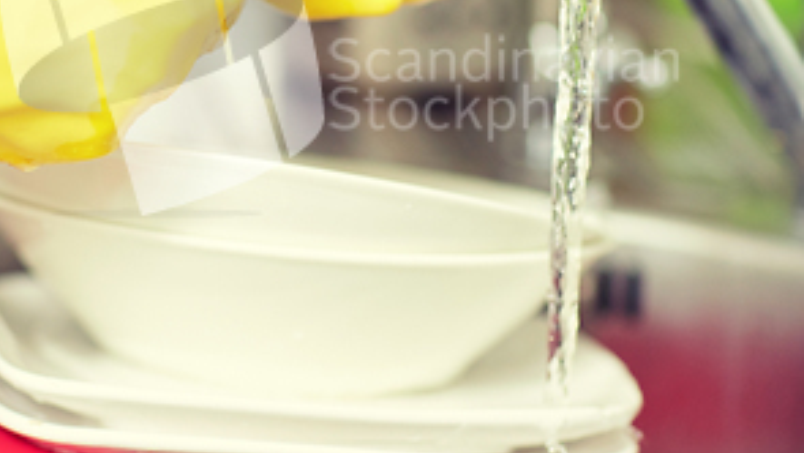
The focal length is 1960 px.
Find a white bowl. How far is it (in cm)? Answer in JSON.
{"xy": [284, 279], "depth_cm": 67.8}
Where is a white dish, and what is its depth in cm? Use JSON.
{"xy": [268, 451], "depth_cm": 65.7}
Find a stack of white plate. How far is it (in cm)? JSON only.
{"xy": [295, 337], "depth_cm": 68.9}
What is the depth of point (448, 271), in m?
0.677
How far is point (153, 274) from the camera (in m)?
0.684
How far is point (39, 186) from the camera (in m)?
0.699
